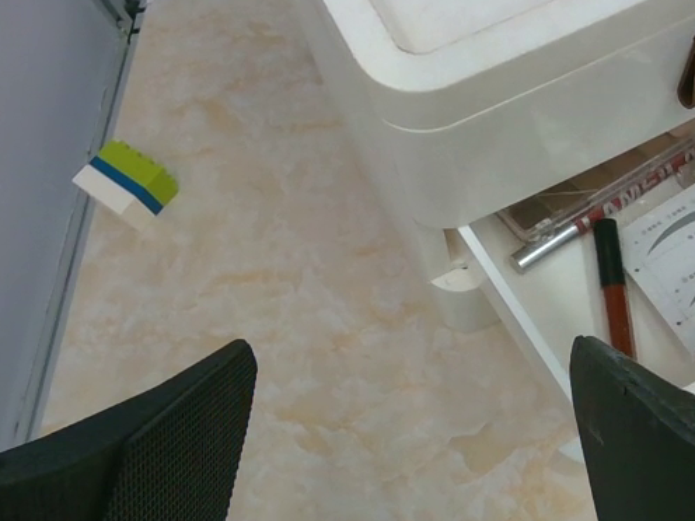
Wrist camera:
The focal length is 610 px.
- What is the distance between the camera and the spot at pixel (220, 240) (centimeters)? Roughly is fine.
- Its depth is about 50 centimeters.
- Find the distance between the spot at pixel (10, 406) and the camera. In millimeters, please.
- Estimated at 521 millimeters.
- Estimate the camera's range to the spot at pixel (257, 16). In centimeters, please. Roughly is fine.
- Estimated at 61 centimeters.
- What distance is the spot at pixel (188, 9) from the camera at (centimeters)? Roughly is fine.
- Maybe 64 centimeters.
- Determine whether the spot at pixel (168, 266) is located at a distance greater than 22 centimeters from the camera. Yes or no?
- yes
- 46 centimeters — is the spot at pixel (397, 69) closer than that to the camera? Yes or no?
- yes
